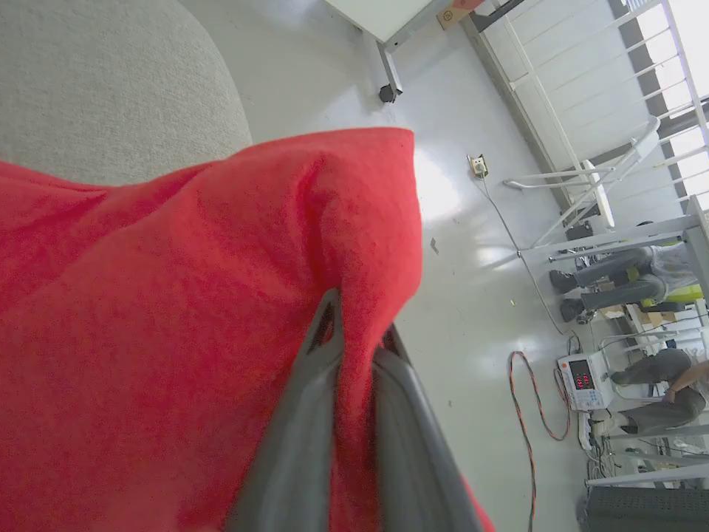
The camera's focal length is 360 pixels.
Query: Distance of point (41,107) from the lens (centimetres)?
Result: 17.8 centimetres.
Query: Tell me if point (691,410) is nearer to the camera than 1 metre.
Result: No.
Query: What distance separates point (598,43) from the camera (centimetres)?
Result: 276.8 centimetres.
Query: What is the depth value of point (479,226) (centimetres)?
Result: 181.5 centimetres.
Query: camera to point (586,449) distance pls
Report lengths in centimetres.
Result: 199.1 centimetres.
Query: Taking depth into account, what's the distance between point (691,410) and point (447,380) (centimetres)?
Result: 209.8 centimetres.
